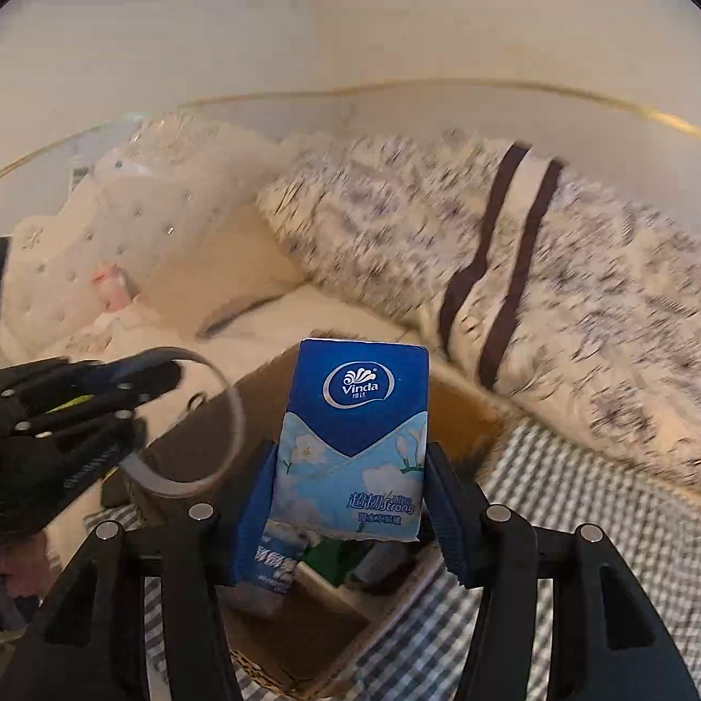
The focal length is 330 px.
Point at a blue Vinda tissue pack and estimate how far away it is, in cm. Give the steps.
Pixel: (354, 432)
Endpoints: (281, 434), (425, 445)
Apparent span = sqrt((425 - 281)**2 + (445 - 434)**2) = 144 px
True span ~ 4.5 cm
Depth = focal length * true span / apparent span = 330 * 4.5 / 144 = 10.3 cm
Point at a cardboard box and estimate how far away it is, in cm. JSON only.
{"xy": [330, 624], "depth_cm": 23.6}
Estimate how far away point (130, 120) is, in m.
0.674
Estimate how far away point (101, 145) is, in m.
0.640
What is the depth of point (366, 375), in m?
0.107
